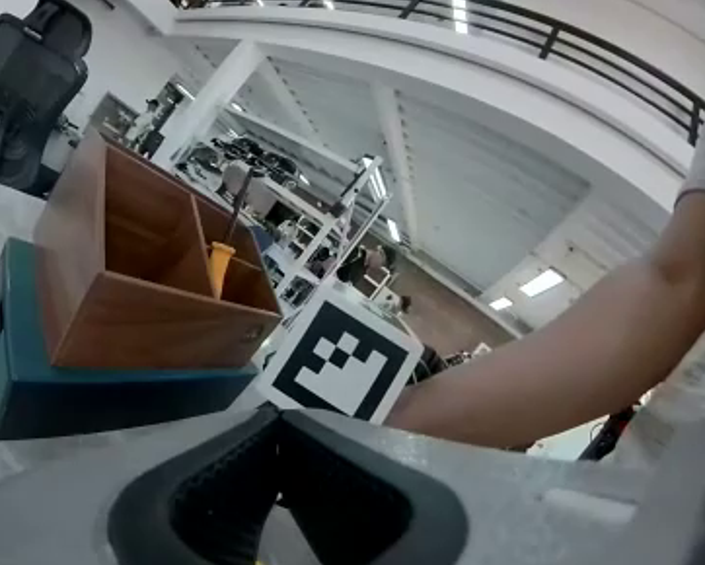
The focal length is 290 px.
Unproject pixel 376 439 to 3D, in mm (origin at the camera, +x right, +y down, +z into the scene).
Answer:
(9, 47, 86)

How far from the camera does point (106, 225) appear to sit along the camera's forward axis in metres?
0.180

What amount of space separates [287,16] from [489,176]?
8.820 ft

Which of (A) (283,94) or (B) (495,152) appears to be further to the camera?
(A) (283,94)

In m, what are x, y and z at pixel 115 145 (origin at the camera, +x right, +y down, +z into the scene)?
(-0.201, -0.122, 0.186)

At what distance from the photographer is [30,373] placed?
0.095 metres

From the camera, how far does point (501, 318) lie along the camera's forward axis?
5.431 metres

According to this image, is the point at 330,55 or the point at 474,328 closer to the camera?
the point at 330,55

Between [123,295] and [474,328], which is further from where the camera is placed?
[474,328]

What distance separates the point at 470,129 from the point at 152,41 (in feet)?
17.673

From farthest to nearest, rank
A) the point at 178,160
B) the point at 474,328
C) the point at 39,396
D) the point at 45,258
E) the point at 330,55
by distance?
the point at 474,328, the point at 178,160, the point at 330,55, the point at 45,258, the point at 39,396

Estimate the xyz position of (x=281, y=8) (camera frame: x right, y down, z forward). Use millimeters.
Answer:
(-597, -2978, 2387)

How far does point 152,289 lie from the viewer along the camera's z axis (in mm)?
141

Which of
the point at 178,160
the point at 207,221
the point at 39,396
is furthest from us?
the point at 178,160

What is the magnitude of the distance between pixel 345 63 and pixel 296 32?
762 millimetres

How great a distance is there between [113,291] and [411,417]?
185 mm

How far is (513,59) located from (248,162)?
2201 mm

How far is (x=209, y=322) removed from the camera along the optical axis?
0.201m

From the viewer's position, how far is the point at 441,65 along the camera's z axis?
1891 mm

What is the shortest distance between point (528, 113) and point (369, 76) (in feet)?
4.375

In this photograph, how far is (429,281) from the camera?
5.824 meters

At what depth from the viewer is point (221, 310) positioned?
20.3cm

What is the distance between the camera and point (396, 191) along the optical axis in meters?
4.577
